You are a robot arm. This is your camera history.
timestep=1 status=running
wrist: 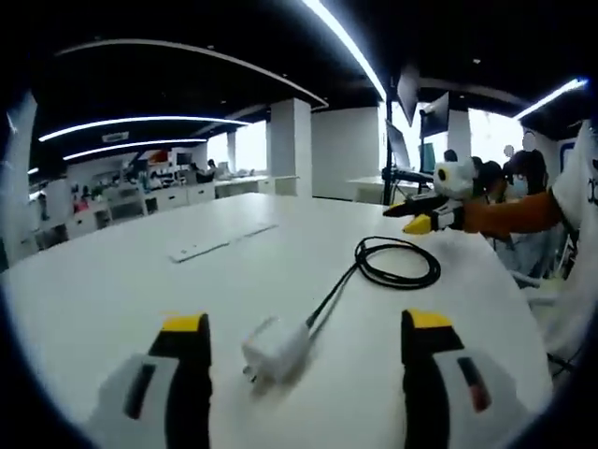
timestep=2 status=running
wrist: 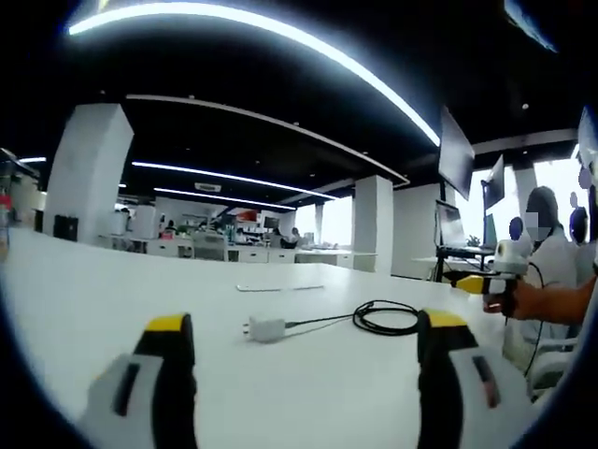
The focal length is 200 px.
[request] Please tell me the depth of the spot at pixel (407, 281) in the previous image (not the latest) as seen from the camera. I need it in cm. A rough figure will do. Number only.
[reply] 24
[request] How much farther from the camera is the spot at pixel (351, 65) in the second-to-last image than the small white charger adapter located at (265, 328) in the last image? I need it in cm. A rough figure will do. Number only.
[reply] 236
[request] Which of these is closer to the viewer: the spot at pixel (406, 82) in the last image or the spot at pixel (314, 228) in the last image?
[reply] spot at pixel (406, 82) in the last image
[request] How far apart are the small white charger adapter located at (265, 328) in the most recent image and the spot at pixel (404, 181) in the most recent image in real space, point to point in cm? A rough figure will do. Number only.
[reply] 555
